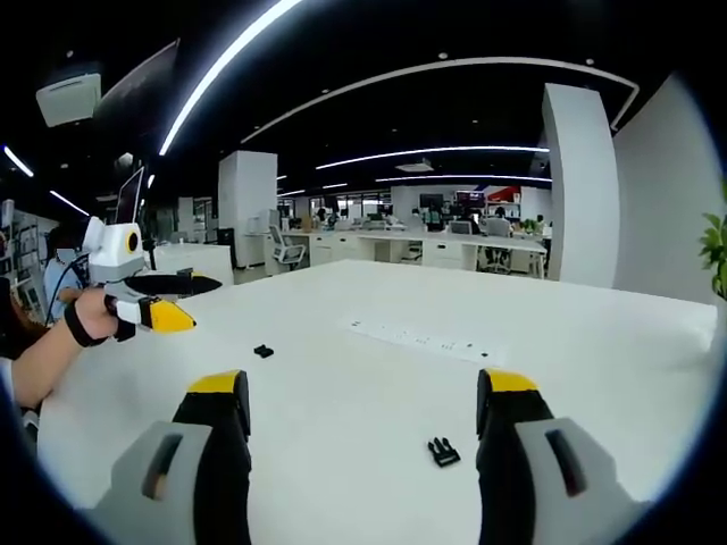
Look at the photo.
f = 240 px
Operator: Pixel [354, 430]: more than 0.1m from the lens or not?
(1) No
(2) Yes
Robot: 2
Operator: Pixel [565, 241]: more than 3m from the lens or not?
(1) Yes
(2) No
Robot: 2
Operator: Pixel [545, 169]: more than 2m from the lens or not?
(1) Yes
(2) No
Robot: 1
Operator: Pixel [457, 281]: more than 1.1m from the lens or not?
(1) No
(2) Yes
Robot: 1
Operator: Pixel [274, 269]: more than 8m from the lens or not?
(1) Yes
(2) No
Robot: 2
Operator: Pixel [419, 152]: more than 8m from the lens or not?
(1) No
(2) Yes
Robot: 1
